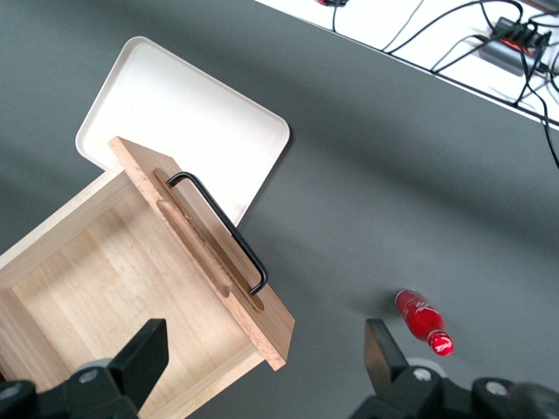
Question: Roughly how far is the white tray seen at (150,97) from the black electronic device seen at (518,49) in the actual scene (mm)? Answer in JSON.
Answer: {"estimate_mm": 687}

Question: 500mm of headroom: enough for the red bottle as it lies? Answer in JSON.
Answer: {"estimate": true}

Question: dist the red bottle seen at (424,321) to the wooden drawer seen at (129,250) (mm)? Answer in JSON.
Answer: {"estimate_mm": 431}

